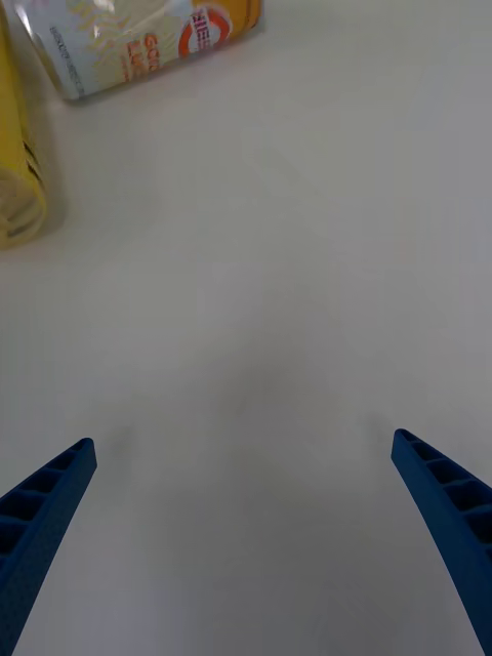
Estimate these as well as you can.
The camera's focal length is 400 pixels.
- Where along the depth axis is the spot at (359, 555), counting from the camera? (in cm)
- approximately 16.1 centimetres
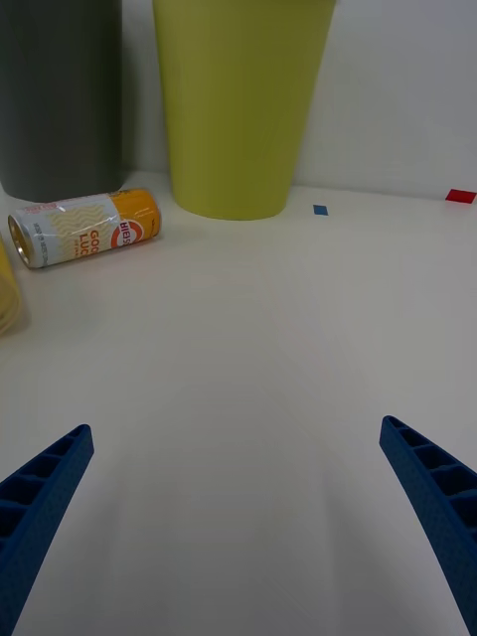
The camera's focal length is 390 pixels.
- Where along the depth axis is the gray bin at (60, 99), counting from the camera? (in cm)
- approximately 41.8 centimetres
